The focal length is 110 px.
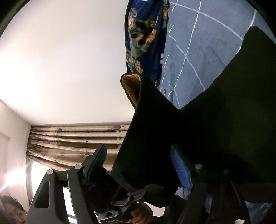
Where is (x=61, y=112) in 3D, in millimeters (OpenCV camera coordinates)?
(-936, -61, 1066)

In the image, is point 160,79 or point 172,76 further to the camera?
point 160,79

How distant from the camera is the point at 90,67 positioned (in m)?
0.610

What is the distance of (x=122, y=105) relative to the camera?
102.8 cm

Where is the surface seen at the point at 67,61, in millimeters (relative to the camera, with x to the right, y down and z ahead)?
(-469, -373, 523)

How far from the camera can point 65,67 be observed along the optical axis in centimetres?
56.1

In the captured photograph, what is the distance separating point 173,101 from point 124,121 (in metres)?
1.040

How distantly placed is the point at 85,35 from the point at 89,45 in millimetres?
69

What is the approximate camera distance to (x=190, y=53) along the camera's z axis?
18.2 cm

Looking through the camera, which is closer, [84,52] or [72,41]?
[72,41]

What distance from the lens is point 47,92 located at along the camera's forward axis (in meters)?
0.738

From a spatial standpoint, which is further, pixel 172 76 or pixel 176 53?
pixel 172 76

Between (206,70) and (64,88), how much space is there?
3.213ft

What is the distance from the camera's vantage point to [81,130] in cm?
129.7

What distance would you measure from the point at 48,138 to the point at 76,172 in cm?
179.8

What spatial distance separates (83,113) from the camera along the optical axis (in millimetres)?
1110

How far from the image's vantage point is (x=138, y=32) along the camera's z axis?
0.306 metres
